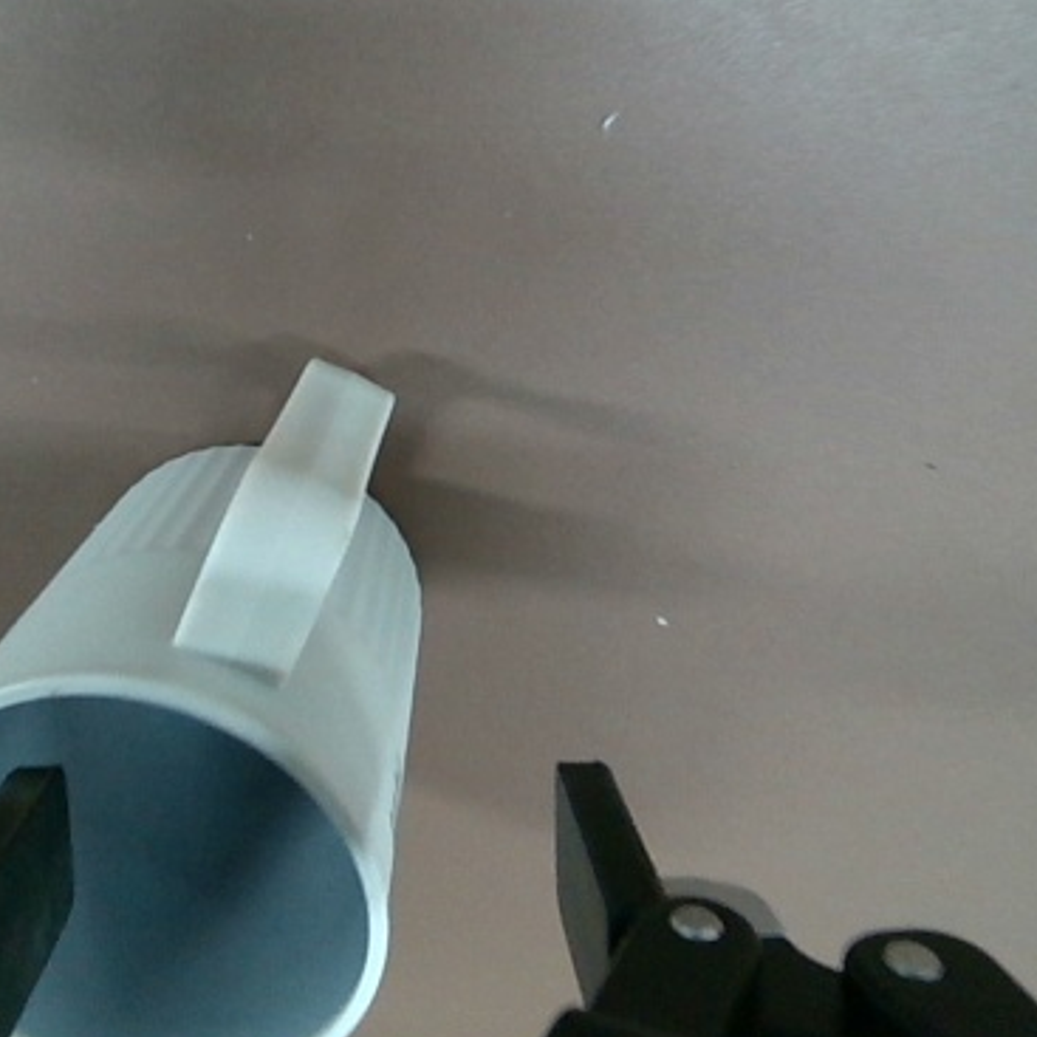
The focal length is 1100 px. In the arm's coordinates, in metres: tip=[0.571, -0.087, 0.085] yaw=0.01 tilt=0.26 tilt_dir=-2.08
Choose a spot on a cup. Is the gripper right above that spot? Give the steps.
Cup: pixel (241, 710)
Where the gripper would land: (382, 544)
Error right in the image ≈ -0.006 m
Error up in the image ≈ 0.028 m (measured in the arm's xy plane; from this camera angle, the point appears below the landing spot)
Image right, in the arm's axes = (cos(yaw), sin(yaw)) = (cos(0.01), sin(0.01)) = (1.000, 0.010)
Image up, in the arm's axes = (-sin(yaw), cos(yaw)) = (-0.010, 1.000)
Move = error right × image right + error up × image up = -0.006 × (1.000, 0.010) + 0.028 × (-0.010, 1.000) = (-0.006, 0.028) m
Target = tip + move = (0.571, -0.087) + (-0.006, 0.028) = (0.565, -0.059) m
Distance to move = √((-0.006)² + 0.028²) = 0.029 m
Lined up (within 0.02 m)? 0.029 ≥ 0.02, so no
